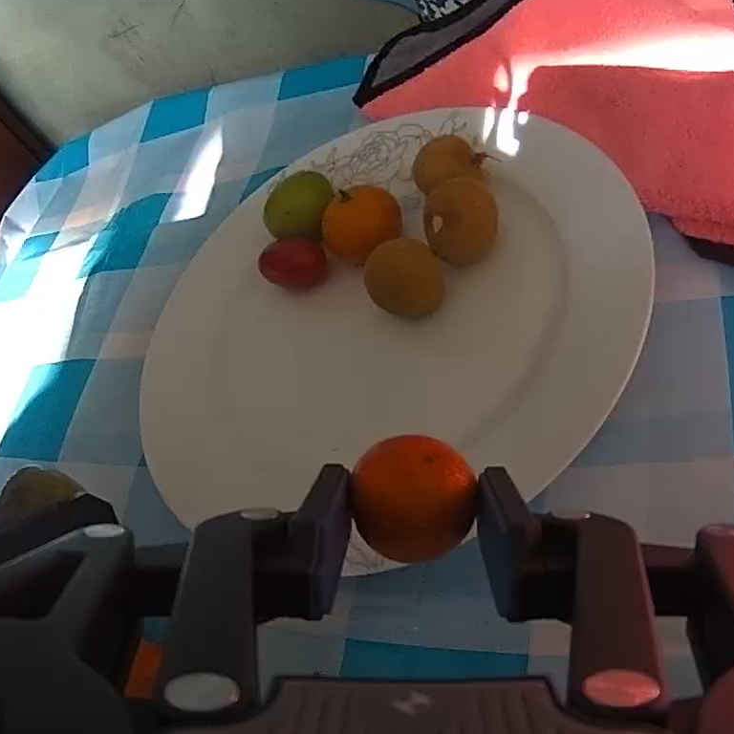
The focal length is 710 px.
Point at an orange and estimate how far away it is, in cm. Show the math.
Location: (414, 494)
Edges: (413, 435), (413, 563)
Size in pixels = 563 − 435 = 128 px
Actual size ≈ 2.4 cm
Depth = focal length × actual size ÷ size in pixels = 710 × 2.4 ÷ 128 = 13.3 cm
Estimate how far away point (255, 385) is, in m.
0.27
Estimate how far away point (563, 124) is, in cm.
27.4
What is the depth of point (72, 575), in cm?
7.9
